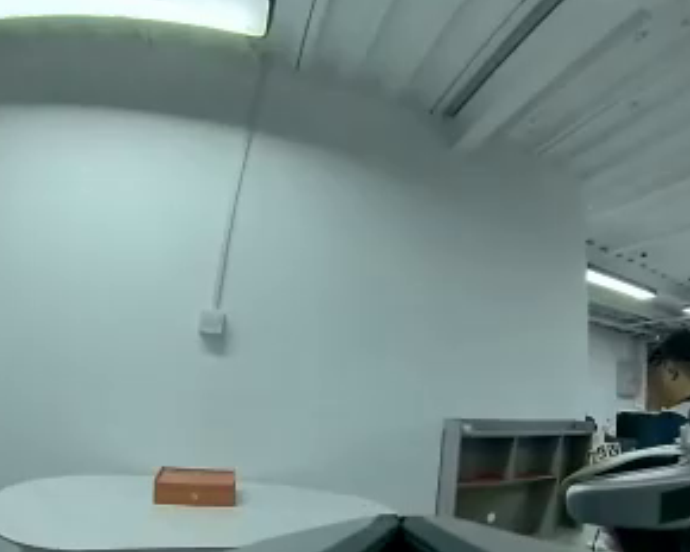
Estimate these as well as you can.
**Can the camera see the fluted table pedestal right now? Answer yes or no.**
no

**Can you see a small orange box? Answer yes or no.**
yes

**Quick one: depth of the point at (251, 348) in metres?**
1.38

